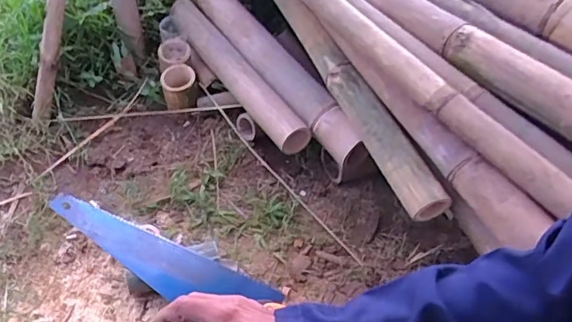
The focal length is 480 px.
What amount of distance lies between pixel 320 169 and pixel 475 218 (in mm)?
365

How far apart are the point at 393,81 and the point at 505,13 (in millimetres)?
195

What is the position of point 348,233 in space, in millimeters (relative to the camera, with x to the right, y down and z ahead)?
(119, 143, 950)

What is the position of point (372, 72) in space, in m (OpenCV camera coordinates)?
(0.138, -0.144, 0.832)

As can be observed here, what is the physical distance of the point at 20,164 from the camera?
99.1 centimetres

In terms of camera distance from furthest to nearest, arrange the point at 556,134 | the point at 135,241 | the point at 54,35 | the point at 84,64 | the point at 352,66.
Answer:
the point at 84,64 > the point at 54,35 > the point at 352,66 > the point at 135,241 > the point at 556,134

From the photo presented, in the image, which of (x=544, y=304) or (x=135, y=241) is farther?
(x=135, y=241)

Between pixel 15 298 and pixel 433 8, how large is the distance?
0.864m

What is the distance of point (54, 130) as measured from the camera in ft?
3.406

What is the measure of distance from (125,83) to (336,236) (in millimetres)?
634

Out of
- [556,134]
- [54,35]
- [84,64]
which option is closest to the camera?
[556,134]

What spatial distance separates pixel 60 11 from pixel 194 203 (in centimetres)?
50.1

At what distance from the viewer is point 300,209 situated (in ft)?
3.201

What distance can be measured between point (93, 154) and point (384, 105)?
614 millimetres

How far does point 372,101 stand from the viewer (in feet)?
2.846

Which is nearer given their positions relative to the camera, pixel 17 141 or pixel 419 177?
pixel 419 177

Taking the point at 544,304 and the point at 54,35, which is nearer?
the point at 544,304

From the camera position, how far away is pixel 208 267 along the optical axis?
2.585 ft

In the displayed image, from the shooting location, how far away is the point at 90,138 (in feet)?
3.445

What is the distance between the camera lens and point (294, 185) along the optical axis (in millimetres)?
1019

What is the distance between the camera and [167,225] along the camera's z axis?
3.006 ft

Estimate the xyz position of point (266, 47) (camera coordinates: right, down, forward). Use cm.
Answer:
(-4.5, -24.3, 105.5)

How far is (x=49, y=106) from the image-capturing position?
103.3 cm
